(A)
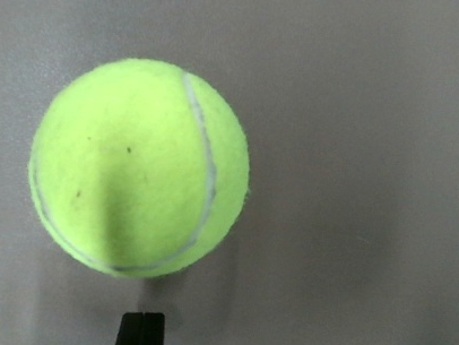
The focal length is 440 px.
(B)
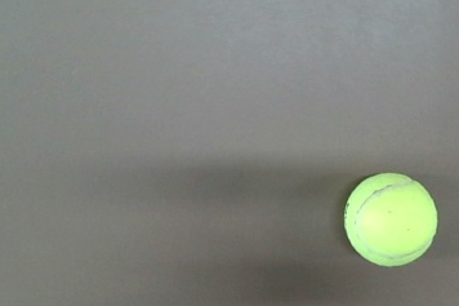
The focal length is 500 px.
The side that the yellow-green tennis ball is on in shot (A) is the left.
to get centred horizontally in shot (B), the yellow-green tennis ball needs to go left.
